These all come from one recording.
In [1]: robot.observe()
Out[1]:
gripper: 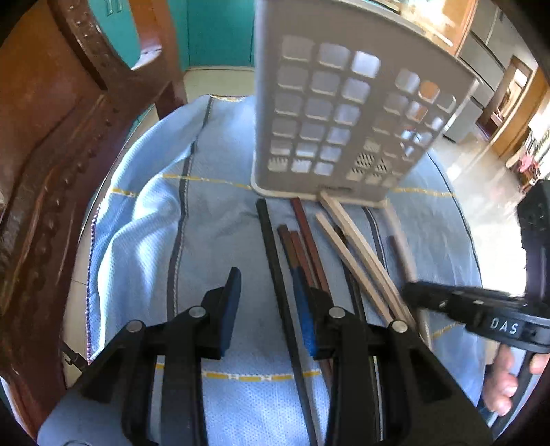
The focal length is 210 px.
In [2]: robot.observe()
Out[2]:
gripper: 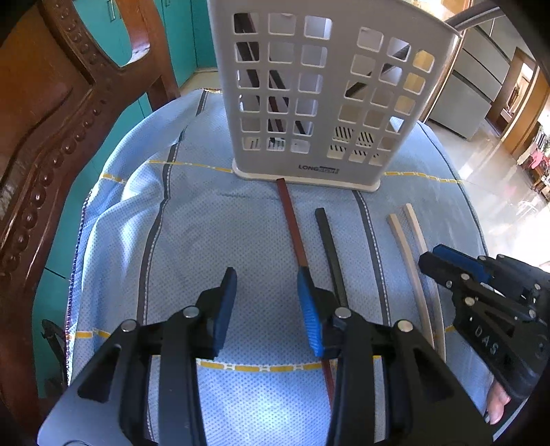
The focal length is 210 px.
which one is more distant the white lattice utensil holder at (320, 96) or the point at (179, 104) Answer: The point at (179, 104)
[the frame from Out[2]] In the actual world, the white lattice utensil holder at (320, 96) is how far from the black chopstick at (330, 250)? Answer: 10.9 centimetres
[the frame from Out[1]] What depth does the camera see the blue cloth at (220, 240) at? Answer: 13.4 centimetres
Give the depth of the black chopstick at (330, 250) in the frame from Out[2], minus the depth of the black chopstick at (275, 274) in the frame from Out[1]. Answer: 2.9 centimetres
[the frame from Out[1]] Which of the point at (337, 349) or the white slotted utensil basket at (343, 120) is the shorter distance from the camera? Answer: The point at (337, 349)
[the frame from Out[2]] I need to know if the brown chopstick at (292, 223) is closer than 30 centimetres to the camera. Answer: Yes
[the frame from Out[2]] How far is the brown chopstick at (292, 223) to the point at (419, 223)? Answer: 12.2 centimetres
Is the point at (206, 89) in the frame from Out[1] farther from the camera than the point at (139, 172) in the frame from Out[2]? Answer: Yes
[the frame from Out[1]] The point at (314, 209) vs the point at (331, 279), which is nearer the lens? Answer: The point at (331, 279)
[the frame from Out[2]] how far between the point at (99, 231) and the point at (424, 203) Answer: 31.0 centimetres
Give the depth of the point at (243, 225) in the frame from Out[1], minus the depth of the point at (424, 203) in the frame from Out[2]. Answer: -2.8 centimetres
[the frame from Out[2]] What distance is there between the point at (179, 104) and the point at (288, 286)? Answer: 26.2 centimetres
